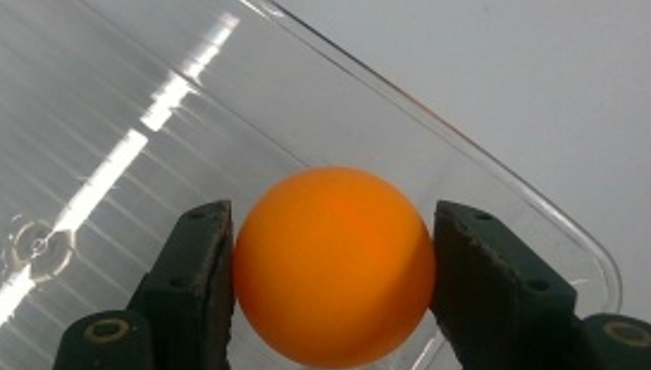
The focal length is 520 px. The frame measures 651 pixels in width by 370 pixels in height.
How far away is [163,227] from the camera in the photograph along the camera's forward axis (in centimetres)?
16.8

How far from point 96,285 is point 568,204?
0.17 metres

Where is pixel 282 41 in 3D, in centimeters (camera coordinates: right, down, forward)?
(-1.6, -5.2, 18.9)

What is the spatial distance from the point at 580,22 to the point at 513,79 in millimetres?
37

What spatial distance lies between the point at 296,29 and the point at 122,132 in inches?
2.85

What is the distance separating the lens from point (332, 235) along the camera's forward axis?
0.08m

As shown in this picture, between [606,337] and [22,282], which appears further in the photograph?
[22,282]

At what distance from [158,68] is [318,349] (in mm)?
133

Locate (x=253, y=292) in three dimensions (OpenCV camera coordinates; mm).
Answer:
(-12, 18, 85)

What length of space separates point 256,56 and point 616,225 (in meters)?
0.14

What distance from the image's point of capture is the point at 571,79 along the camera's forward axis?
0.661 feet

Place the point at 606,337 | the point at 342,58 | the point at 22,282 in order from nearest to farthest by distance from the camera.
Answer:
the point at 606,337 → the point at 22,282 → the point at 342,58

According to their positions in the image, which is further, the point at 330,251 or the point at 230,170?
the point at 230,170

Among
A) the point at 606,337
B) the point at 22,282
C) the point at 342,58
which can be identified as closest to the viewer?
the point at 606,337

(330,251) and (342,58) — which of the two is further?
(342,58)

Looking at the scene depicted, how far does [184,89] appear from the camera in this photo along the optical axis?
0.18 m

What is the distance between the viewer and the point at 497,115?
0.638 ft

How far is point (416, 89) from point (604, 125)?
0.07 meters

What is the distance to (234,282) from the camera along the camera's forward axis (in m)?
0.09

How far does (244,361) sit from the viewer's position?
163mm

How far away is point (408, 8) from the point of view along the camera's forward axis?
0.20 meters

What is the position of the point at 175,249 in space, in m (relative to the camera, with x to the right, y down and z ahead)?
(-0.024, 0.010, 0.080)

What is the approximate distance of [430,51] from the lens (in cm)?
19.6
